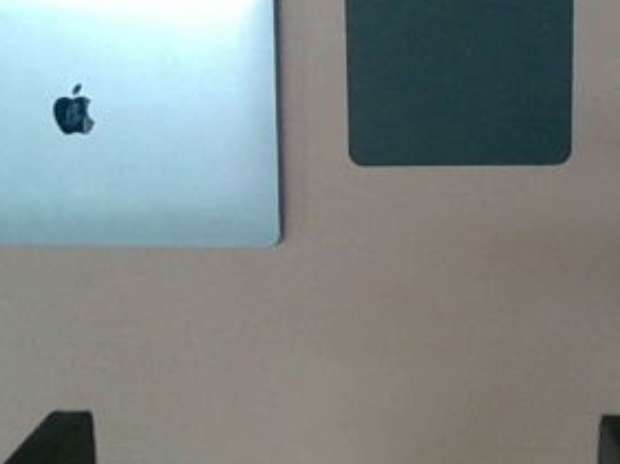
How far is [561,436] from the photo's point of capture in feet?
2.210

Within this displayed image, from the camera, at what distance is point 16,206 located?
0.672 metres

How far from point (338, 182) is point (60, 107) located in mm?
213

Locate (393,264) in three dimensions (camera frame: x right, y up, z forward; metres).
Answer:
(0.065, -0.023, 0.654)

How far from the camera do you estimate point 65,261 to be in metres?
0.688

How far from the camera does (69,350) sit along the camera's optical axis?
0.707 metres

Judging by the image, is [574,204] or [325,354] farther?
[325,354]

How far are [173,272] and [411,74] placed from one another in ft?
0.782

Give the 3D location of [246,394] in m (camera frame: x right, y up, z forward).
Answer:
(-0.048, -0.125, 0.698)

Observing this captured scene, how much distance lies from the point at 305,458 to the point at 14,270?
10.67 inches

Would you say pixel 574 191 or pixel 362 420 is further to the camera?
pixel 362 420

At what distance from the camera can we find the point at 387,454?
0.696 metres

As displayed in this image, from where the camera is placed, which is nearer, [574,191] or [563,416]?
[574,191]

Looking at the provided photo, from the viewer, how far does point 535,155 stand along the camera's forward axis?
617 millimetres

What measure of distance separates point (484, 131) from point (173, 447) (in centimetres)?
35.3

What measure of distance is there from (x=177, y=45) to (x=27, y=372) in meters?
0.291

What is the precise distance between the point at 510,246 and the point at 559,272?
42 millimetres

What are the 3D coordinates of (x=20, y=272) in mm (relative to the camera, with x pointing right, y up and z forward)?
(-222, -29, 695)

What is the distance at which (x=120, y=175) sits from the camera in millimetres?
655

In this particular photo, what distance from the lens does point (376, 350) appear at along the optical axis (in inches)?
26.56

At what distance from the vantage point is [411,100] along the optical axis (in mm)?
619
